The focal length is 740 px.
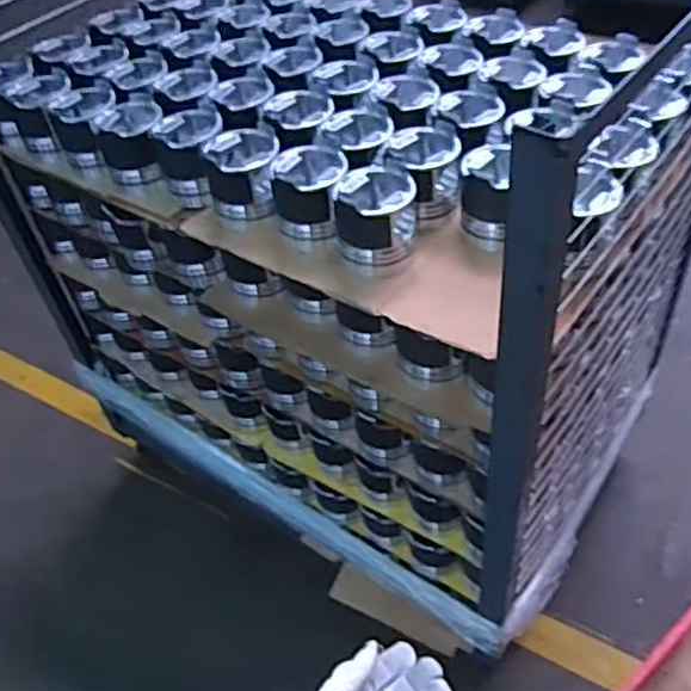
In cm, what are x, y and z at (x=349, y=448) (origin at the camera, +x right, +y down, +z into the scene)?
(0.7, 16.4, 118.6)

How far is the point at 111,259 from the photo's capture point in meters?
1.310

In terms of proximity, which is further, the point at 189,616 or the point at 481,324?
the point at 189,616

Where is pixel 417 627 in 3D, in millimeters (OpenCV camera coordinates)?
(129, 503, 1315)

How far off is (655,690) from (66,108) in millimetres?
1413

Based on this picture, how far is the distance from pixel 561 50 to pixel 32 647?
1.607 m

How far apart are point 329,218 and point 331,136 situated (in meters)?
0.107

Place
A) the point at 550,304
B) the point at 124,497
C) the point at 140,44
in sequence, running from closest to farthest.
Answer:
the point at 550,304
the point at 140,44
the point at 124,497

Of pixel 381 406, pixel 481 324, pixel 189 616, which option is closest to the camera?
pixel 481 324

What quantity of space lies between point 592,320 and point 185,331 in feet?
2.252

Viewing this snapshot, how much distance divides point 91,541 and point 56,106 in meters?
1.095

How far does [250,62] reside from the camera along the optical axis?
3.777 ft

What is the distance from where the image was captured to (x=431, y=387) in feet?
3.133

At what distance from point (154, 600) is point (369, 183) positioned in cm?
122.2

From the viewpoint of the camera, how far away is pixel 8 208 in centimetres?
138.7

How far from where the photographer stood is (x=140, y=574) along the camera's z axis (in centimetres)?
177.2

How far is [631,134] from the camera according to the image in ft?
2.969

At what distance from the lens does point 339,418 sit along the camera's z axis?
47.27 inches

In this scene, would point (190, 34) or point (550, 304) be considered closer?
point (550, 304)

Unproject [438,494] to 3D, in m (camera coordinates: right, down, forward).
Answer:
(0.143, 0.227, 1.122)

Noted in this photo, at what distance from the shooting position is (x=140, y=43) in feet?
4.081

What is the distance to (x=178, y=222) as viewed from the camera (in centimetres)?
105.8

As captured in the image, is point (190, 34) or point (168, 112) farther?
point (190, 34)
